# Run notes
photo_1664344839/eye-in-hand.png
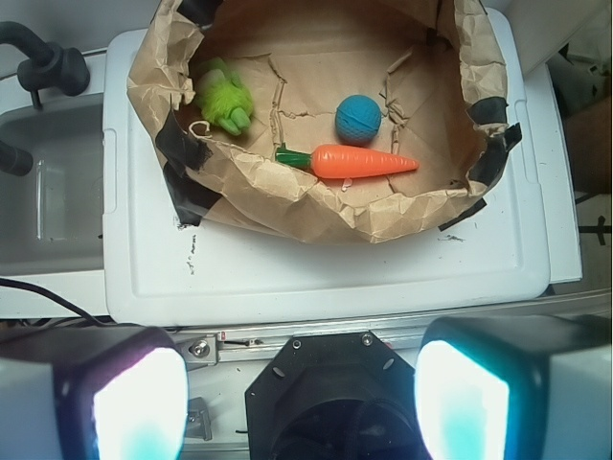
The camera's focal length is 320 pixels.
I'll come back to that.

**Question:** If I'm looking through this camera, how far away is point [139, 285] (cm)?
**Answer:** 28.8 centimeters

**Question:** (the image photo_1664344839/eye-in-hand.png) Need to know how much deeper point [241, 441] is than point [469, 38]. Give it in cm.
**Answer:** 7.7 centimeters

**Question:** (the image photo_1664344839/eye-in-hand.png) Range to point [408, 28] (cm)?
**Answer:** 29.2 centimeters

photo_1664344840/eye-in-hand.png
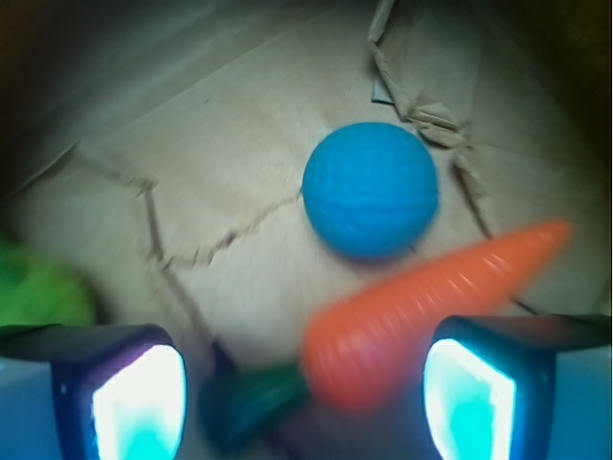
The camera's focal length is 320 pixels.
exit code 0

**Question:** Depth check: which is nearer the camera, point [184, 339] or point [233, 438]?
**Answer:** point [233, 438]

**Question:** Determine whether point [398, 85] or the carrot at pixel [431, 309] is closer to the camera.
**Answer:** the carrot at pixel [431, 309]

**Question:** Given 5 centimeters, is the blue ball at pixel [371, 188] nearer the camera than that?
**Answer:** nope

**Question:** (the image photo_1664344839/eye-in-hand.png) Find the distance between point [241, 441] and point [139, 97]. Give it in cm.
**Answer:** 29.1 centimeters

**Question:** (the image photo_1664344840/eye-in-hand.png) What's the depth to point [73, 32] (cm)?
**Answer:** 11.1 centimeters

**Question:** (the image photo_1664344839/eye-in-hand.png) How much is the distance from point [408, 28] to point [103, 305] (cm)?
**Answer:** 39.5 centimeters

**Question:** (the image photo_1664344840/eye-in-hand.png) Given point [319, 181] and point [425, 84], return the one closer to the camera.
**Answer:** point [319, 181]

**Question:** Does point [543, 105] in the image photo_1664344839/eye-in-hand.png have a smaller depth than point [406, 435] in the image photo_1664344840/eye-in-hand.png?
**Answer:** nope

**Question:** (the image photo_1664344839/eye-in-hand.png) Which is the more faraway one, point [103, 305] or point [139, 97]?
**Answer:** point [103, 305]

